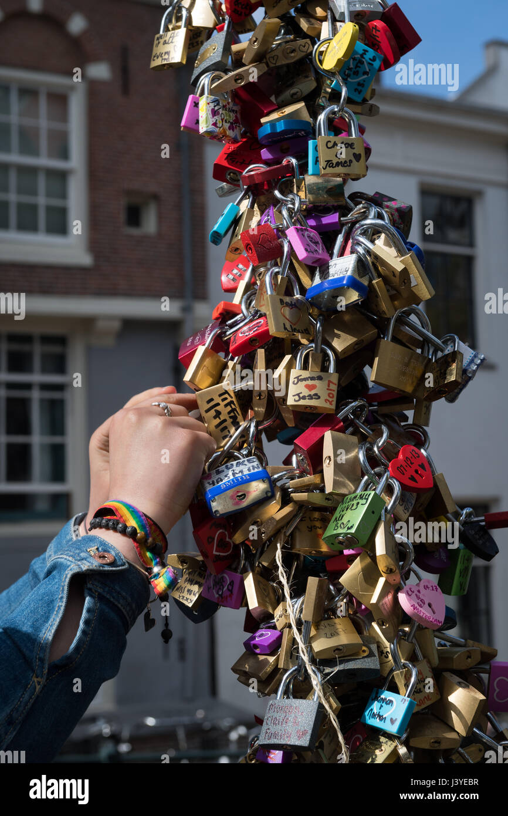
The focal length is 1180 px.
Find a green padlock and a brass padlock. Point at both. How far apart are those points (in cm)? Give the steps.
Green padlock: at (356, 516), depth ≈ 88.5 cm
Brass padlock: at (340, 147), depth ≈ 97.3 cm
Difference in the image plane ≈ 29.7 cm
Depth difference = 97.3 - 88.5 = 8.8 cm
Total distance = √(difference in the image plane² + depth difference²) = √(29.7² + 8.8²) = 31.0 cm
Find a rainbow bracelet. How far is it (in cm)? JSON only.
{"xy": [140, 541], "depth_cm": 94.0}
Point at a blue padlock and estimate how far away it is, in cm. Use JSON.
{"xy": [391, 706], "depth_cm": 88.9}
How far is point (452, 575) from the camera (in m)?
1.002
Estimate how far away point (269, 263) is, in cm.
100.8
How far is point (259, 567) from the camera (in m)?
0.983
